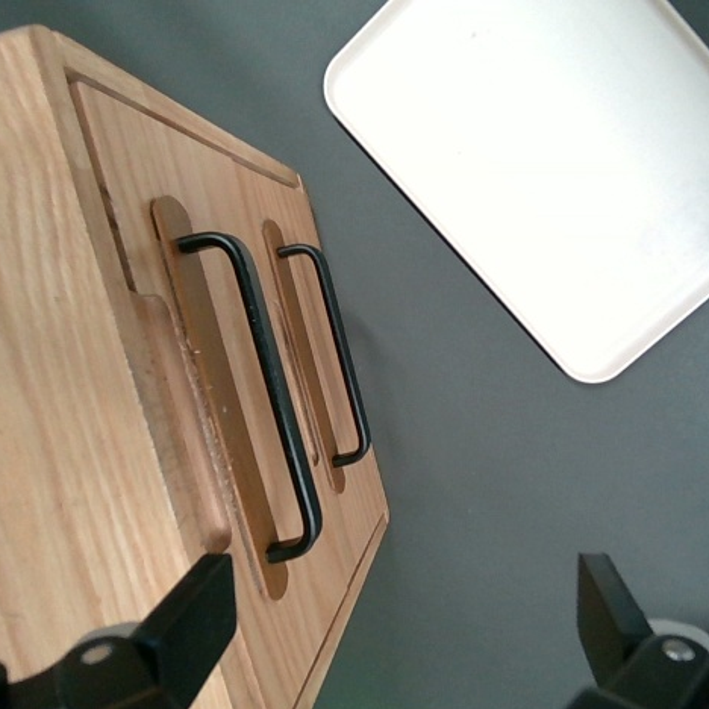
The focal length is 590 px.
Projected onto the approach axis, the distance from the fingertips to the handle located at <255, 306> comes to 133mm.
In the left-right direction, the handle located at <255, 306> is displaced from the claw by 77mm left.
